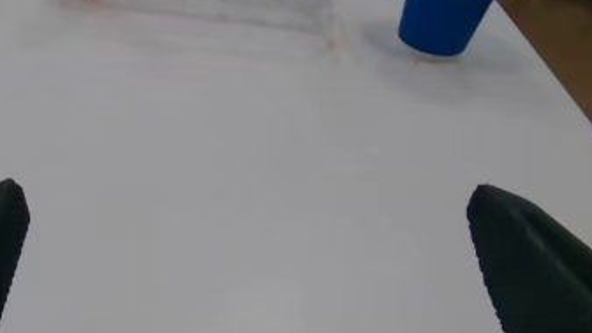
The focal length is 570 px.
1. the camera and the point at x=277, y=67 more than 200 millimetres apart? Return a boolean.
true
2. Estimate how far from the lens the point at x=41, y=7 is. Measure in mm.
481 millimetres
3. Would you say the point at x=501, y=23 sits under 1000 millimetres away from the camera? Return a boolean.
true
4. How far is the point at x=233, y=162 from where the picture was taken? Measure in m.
0.365 metres
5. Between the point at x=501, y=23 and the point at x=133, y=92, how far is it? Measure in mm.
390 millimetres
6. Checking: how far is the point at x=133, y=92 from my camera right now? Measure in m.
0.407 metres
